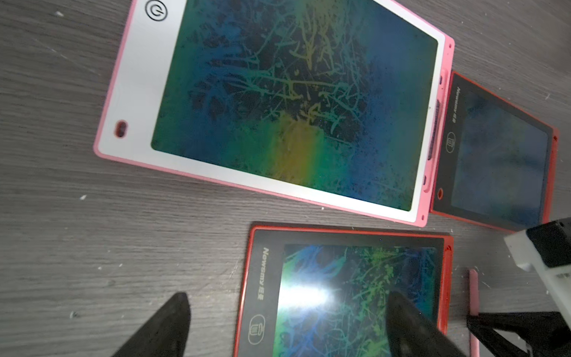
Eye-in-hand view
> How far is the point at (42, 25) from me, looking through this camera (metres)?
I'd say 0.135m.
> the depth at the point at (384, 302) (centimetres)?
Roughly 23.3cm.
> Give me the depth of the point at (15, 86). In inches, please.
Looks like 5.2in.
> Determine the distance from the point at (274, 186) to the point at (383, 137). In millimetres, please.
Best guess: 114mm.
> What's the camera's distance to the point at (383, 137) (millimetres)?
230mm, roughly.
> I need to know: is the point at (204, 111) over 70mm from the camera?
Yep
